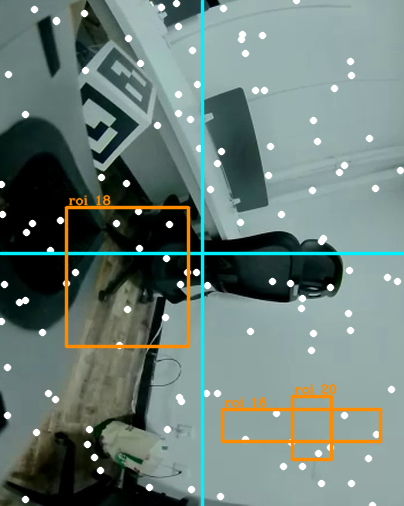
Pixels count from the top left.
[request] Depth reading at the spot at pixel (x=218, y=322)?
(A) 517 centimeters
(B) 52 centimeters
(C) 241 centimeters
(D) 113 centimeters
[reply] D
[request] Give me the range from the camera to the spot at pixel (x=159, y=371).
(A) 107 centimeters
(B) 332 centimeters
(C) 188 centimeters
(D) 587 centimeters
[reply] A
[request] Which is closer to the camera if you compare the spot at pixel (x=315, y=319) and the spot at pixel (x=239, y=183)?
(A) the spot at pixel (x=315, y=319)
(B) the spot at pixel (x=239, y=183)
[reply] A
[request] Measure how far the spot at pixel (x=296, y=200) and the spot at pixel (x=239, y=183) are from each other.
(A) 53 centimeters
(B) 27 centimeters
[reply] A
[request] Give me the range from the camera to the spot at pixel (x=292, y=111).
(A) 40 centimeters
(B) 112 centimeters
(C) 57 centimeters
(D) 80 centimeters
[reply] D
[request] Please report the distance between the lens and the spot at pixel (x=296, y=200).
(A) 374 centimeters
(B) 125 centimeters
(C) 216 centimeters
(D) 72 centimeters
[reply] B
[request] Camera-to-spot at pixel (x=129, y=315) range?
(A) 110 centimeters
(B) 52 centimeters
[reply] A
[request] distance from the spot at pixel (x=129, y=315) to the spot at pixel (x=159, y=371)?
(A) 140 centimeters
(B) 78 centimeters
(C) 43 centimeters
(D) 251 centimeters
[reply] C
